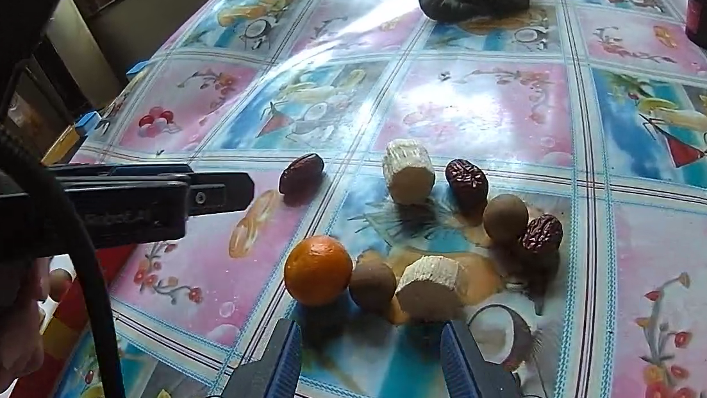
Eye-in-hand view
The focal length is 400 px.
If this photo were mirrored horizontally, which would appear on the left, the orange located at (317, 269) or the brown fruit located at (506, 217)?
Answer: The brown fruit
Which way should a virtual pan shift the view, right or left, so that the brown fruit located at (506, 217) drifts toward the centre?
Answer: Right
